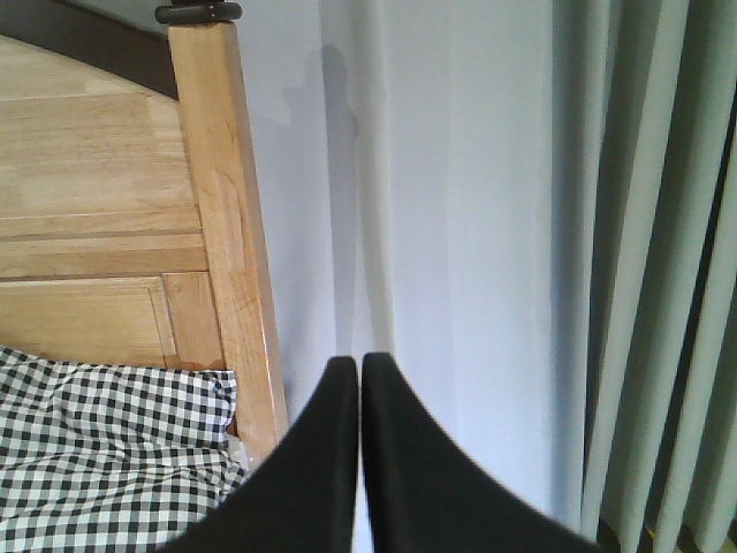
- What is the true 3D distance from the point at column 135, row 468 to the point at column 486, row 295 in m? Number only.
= 0.50
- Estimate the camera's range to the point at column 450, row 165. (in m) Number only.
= 0.78
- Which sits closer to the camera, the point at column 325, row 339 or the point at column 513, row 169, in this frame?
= point at column 513, row 169
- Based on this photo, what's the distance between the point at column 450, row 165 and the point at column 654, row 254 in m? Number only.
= 0.39
